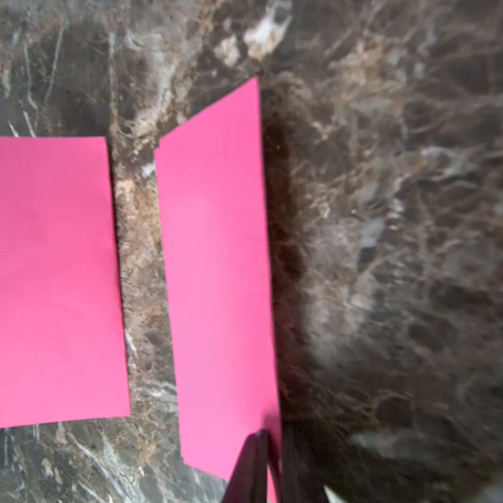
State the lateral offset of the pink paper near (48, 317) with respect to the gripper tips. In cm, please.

That's 10.1 cm to the left.

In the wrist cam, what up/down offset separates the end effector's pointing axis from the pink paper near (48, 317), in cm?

Go 0.6 cm up.

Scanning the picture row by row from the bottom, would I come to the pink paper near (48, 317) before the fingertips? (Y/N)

N.

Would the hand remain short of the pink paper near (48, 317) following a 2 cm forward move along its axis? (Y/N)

Y

